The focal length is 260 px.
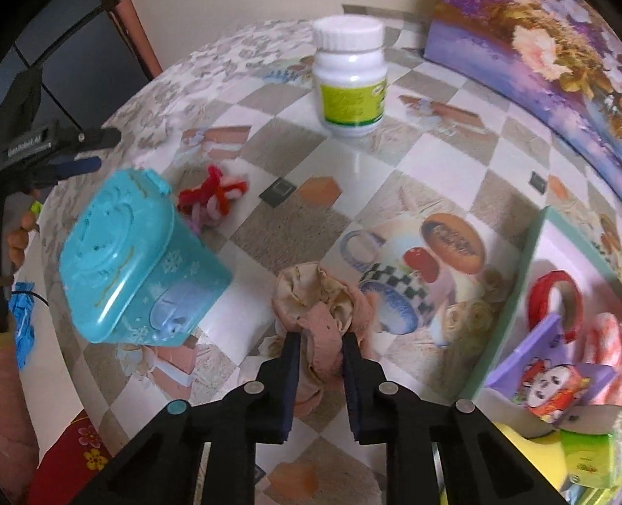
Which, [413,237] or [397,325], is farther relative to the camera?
[413,237]

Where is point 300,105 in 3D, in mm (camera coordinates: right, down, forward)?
(-11, -152, 232)

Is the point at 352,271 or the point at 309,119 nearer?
the point at 352,271

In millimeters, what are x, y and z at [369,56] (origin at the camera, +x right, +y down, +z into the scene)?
(38, -135, 132)

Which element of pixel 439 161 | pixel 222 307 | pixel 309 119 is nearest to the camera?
pixel 222 307

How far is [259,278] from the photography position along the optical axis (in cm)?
16.4

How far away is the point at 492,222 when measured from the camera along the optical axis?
156 millimetres

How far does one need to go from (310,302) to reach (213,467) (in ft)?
0.312

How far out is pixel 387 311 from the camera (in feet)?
0.474

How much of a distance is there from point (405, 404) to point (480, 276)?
0.120 meters

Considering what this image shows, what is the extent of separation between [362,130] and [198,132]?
0.178m

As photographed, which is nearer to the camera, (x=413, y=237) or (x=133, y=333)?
(x=133, y=333)

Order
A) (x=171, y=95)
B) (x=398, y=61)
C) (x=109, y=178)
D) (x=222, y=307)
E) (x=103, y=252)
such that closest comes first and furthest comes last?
1. (x=103, y=252)
2. (x=109, y=178)
3. (x=222, y=307)
4. (x=398, y=61)
5. (x=171, y=95)

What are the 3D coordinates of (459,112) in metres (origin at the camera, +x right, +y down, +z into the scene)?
(0.154, -0.152, 0.206)

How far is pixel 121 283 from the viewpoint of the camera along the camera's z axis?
8.1 centimetres

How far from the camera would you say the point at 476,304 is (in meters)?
0.136

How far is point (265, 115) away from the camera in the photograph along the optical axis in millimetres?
233

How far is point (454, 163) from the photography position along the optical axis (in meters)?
0.180

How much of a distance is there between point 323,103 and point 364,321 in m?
0.165

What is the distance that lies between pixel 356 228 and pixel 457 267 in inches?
2.91

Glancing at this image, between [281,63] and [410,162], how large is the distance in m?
0.252

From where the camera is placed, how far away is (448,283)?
14.5 centimetres

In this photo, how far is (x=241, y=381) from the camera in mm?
139
